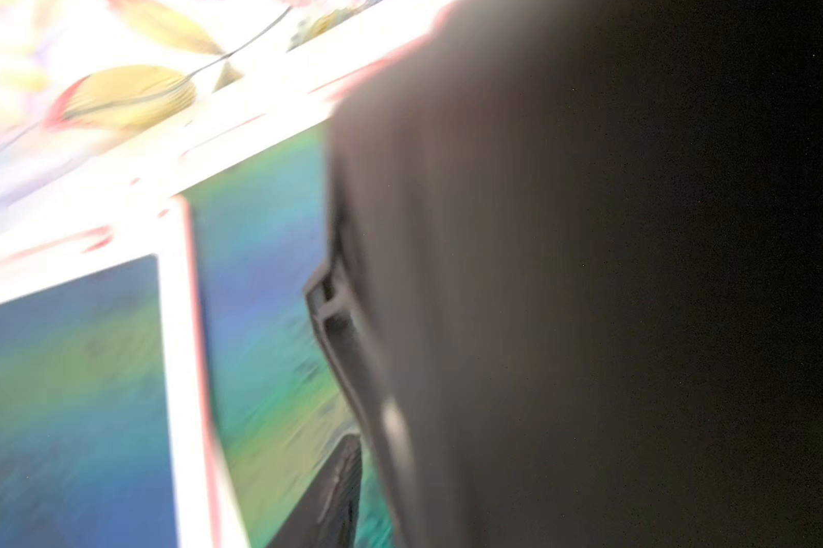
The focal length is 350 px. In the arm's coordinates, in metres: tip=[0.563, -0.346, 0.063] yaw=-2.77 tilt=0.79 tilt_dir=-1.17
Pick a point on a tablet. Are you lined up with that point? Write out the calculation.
Tablet: pixel (83, 467)
Spot straight below the gripper: (440, 420)
Offset right in the picture ~ -0.141 m
Offset up in the picture ~ -0.017 m
Picture right, in the arm's axes = (cos(yaw), sin(yaw)) = (cos(-2.77), sin(-2.77)) = (-0.932, -0.363)
Picture up, in the arm's axes = (-sin(yaw), cos(yaw)) = (0.363, -0.932)
Move = offset right * picture right + offset up * picture up = -0.141 * (-0.932, -0.363) + (-0.017) * (0.363, -0.932) = (0.125, 0.067) m
Target = tip + move = (0.563, -0.346) + (0.125, 0.067) = (0.688, -0.279) m
Length of the move = sqrt(0.125**2 + 0.067**2) = 0.142 m
Lined up (within 0.02 m)? 0.142 >= 0.02, so no
